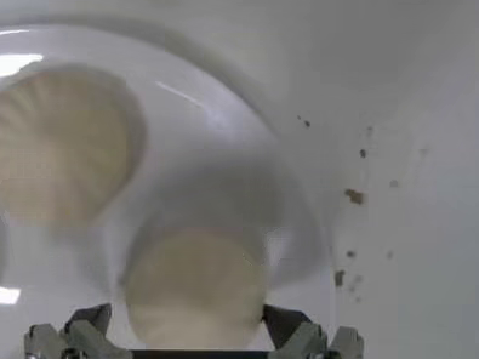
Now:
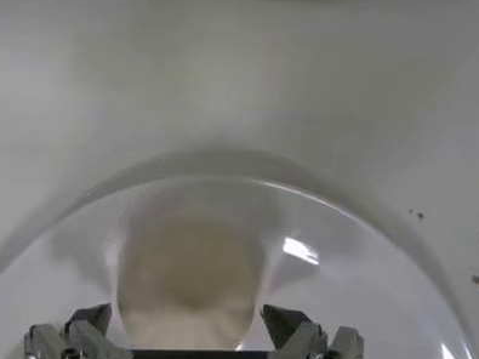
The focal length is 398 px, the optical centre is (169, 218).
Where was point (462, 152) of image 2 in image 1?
[356, 68]
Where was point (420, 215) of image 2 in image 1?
[307, 123]
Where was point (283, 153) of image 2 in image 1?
[183, 37]
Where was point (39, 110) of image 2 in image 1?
out of view
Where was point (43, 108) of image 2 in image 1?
out of view
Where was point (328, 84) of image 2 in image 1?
out of view
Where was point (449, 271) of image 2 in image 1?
[325, 180]
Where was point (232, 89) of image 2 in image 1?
out of view
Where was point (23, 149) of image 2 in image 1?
out of view
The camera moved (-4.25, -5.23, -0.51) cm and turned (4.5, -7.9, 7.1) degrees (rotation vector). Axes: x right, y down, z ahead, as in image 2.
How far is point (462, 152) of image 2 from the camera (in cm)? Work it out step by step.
In image 1: (356, 68)
Lens distortion: small
Corrected for the turn = (356, 68) rotated by (-4.5, 7.9, -7.1) degrees = (401, 67)
Shift in y = 67 - 152 = -85 px
Pixels from centre = 67 - 218 = -151 px
Depth = (focal length * move down - pixels from centre * move ahead) / shift = (398 * (-5.23) - (-151) * (-0.51)) / (-85) = (-2081.54 - 77.01) / (-85) = -2158.55 / (-85) = 25.4 cm
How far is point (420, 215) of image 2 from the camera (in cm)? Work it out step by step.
In image 1: (307, 123)
Lens distortion: small
Corrected for the turn = (307, 123) rotated by (-4.5, 7.9, -7.1) degrees = (357, 131)
Shift in y = 131 - 215 = -84 px
Pixels from centre = 131 - 218 = -87 px
Depth = (focal length * move down - pixels from centre * move ahead) / shift = (398 * (-5.23) - (-87) * (-0.51)) / (-84) = (-2081.54 - 44.37) / (-84) = -2125.91 / (-84) = 25.3 cm
